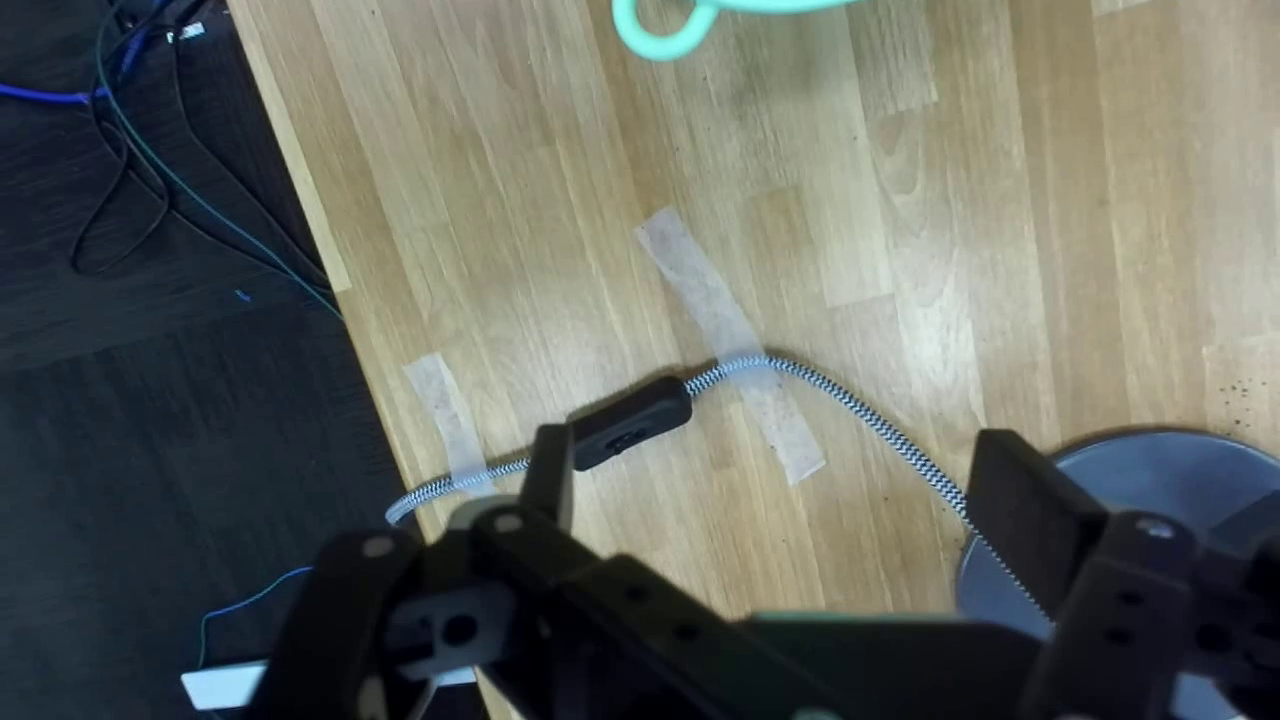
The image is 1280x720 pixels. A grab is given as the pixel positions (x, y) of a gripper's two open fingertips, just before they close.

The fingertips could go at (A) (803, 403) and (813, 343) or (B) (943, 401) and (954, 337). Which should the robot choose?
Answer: A

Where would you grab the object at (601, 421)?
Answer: [[763, 389], [766, 328]]

